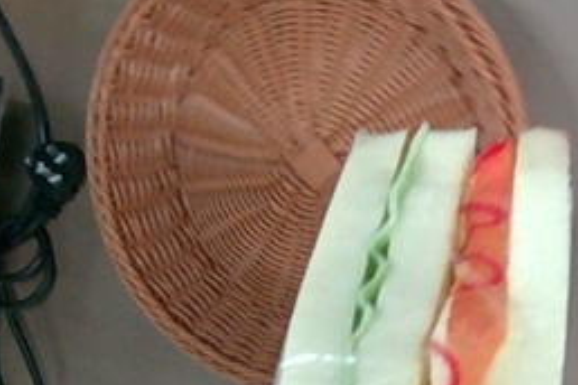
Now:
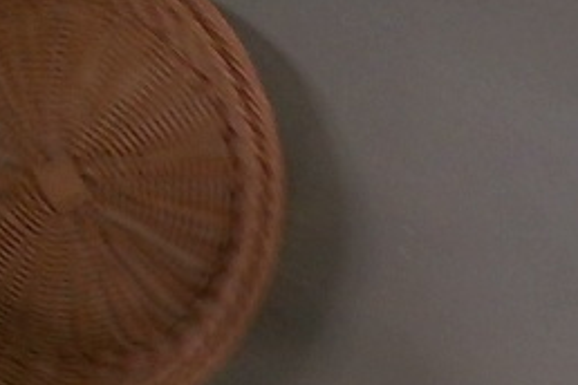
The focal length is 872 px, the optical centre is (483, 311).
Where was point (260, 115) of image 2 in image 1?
[487, 43]
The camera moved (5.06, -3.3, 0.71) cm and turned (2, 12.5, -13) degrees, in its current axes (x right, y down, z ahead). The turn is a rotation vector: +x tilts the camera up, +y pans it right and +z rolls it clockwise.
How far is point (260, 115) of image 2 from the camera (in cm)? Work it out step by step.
Match in image 1: (487, 43)
Lens distortion: small
With the camera's turn undone = (487, 43) rotated by (-2, -12.5, 13) degrees = (354, 58)
Disparity in x = 354 − 260 = 94 px
Pixels from centre = 354 − 483 = -129 px
Depth = (focal length × move right − pixels from centre × move ahead) ÷ disparity = (872 × 5.06 − (-129) × 0.71) ÷ 94 = (4412.32 − (-91.59)) ÷ 94 = 4503.91 ÷ 94 = 47.9 cm
